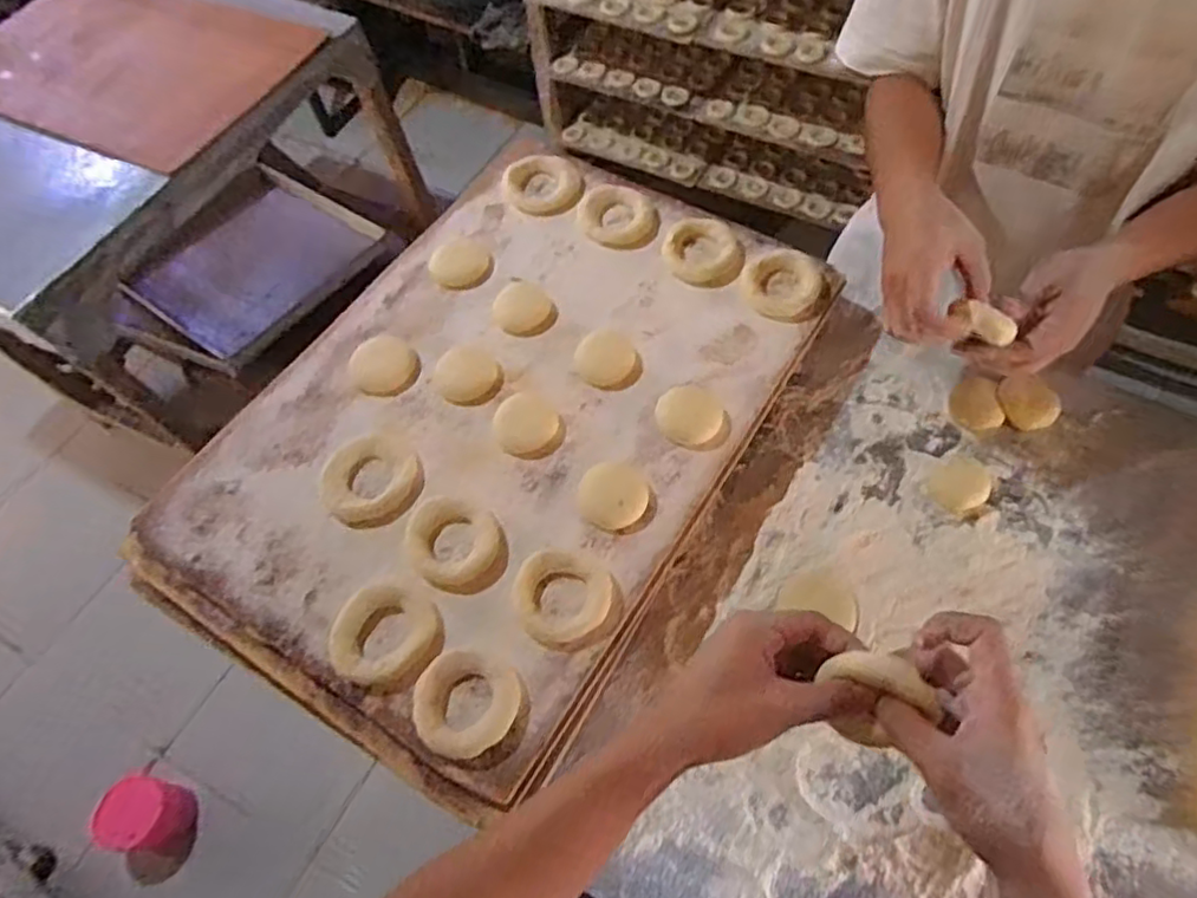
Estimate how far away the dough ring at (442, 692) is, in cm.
54.2
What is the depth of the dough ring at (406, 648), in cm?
56.6
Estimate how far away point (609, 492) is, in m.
0.611
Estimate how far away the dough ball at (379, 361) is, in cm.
70.5
